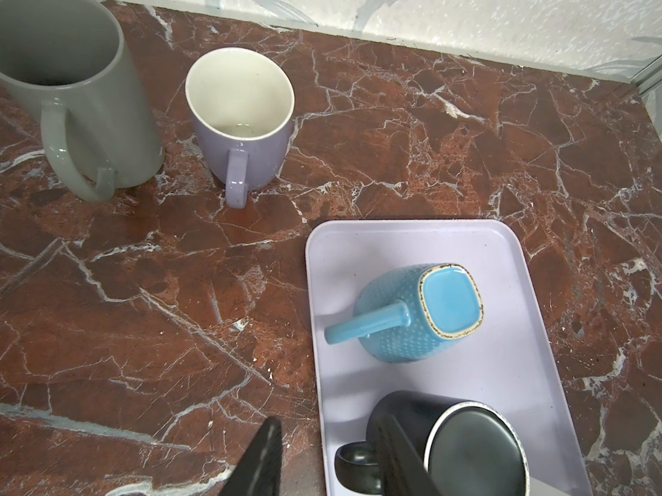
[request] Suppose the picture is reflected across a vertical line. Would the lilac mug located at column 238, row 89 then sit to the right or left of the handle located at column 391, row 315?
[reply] right
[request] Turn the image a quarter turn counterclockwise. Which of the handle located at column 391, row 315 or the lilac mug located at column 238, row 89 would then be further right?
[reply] the handle
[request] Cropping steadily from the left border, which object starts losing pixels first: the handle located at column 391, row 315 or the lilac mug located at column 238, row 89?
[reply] the lilac mug
